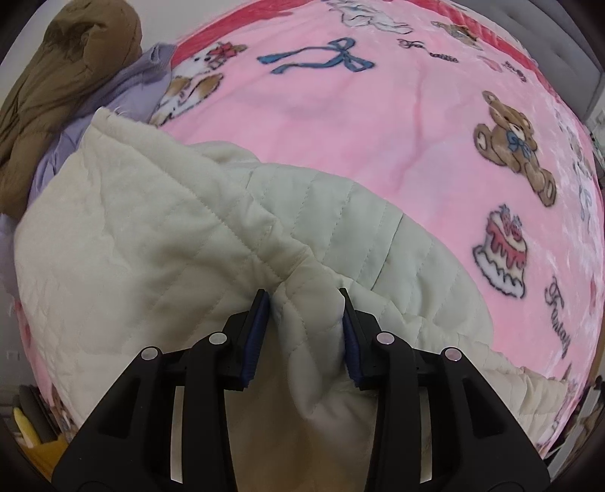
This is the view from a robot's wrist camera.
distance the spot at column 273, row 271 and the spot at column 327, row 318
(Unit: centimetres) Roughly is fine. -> Estimated: 5 cm.
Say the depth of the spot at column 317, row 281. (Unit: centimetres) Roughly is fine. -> I'd say 11 cm.
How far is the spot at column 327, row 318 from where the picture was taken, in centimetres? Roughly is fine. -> Roughly 10 cm from the viewpoint.
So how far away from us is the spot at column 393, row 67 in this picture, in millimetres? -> 272 mm or so.
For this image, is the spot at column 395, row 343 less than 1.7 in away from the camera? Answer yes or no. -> no
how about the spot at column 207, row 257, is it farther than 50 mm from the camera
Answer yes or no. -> yes
